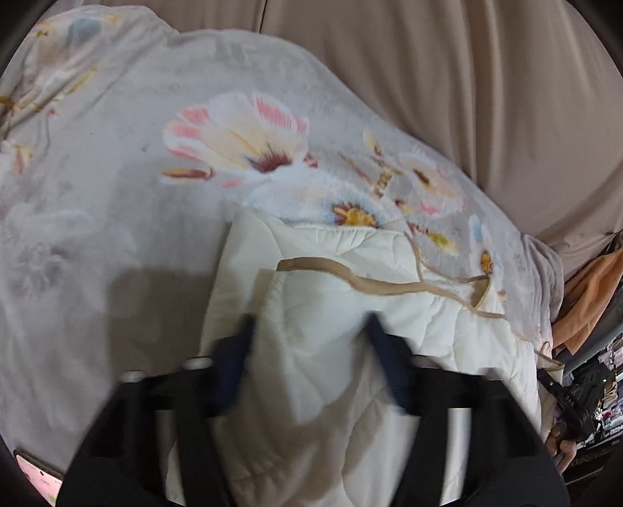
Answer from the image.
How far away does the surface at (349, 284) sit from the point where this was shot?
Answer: About 125 mm.
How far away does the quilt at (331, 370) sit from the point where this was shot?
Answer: About 104 mm.
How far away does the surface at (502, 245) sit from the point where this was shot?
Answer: About 473 mm.
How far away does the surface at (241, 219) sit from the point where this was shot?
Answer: About 166 mm.
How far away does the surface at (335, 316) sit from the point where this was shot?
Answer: About 114 mm.
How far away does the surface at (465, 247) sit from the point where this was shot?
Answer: About 367 mm.
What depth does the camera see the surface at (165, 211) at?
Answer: 179 mm from the camera.
